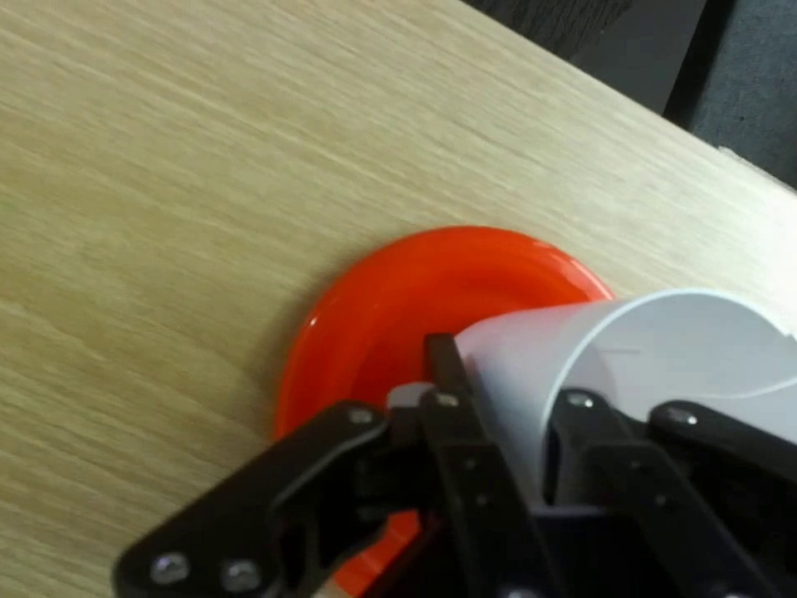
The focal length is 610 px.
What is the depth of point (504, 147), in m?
0.219
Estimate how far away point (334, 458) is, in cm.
10.6
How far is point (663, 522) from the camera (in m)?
0.086
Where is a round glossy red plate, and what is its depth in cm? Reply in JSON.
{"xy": [461, 275], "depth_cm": 20.3}
